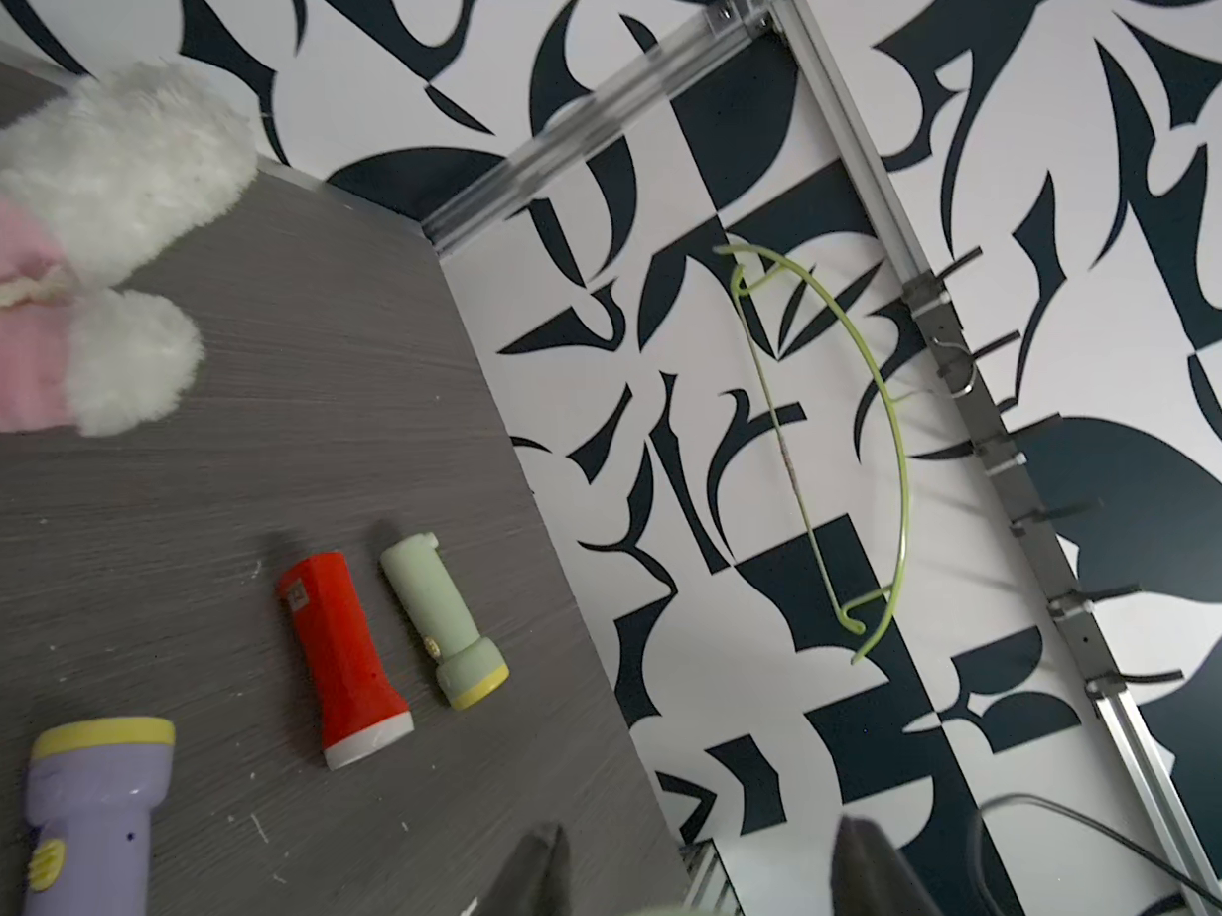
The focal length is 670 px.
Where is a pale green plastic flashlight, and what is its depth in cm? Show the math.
Location: (471, 667)
Endpoints: (400, 540), (484, 695)
Apparent span = √((484 - 400)² + (695 - 540)²) = 176 px
Physical span ≈ 12.3 cm
Distance from the camera = focal length × physical span / apparent span = 670 × 12.3 / 176 = 46.8 cm
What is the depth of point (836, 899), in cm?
9.7
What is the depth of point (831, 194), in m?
0.685
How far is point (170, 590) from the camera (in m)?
0.357
